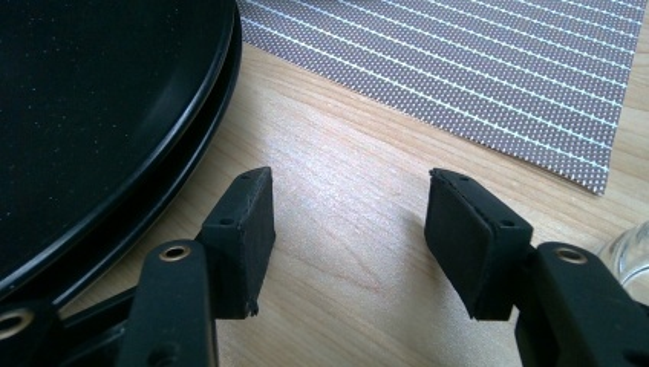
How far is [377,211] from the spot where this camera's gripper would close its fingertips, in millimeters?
9

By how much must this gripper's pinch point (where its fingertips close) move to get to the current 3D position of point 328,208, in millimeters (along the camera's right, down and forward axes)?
(-7, 0, 1)

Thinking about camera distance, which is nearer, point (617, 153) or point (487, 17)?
point (617, 153)

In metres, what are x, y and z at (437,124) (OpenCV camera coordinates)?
(0.045, -0.024, 0.131)

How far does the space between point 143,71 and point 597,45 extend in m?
0.198

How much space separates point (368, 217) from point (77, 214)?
0.262ft

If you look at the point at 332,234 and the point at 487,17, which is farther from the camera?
the point at 487,17

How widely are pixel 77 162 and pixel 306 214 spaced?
71 mm

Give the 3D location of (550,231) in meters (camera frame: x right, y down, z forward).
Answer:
(0.075, 0.016, 0.109)

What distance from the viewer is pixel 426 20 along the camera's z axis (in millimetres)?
163

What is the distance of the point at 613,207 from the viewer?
4.48 inches

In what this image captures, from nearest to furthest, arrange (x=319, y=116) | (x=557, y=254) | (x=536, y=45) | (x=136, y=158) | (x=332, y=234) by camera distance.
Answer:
(x=557, y=254) < (x=136, y=158) < (x=332, y=234) < (x=319, y=116) < (x=536, y=45)

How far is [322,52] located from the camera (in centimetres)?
15.1

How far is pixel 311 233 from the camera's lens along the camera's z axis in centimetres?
10.9

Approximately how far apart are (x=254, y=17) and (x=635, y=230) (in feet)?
0.567

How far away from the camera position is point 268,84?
0.463 feet

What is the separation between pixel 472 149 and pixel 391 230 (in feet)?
0.155

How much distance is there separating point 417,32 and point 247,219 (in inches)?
5.25

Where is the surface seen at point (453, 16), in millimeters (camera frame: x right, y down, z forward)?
(65, -84, 165)

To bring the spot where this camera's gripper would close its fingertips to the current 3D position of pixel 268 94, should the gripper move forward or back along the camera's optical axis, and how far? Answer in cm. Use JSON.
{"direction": "forward", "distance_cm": 2.6}

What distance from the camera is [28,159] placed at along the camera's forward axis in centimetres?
10.0

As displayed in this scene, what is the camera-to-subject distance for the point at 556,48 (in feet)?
0.505

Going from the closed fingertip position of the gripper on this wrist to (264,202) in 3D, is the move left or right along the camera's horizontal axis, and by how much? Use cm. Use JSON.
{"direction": "left", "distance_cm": 2.4}

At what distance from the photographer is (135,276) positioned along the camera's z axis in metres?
0.098

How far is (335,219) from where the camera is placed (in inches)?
4.38

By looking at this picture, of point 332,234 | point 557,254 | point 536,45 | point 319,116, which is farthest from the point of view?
point 536,45

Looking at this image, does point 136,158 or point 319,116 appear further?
point 319,116
